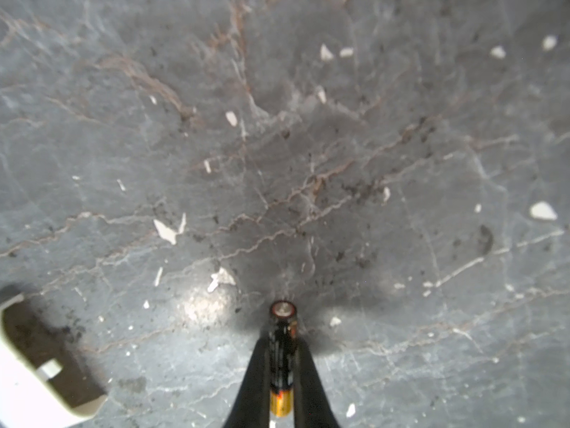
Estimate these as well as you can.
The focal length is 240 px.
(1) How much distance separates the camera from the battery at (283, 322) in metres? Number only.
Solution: 0.088
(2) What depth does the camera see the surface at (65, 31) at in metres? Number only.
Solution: 0.066
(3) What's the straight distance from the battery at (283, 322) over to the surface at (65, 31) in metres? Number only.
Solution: 0.107
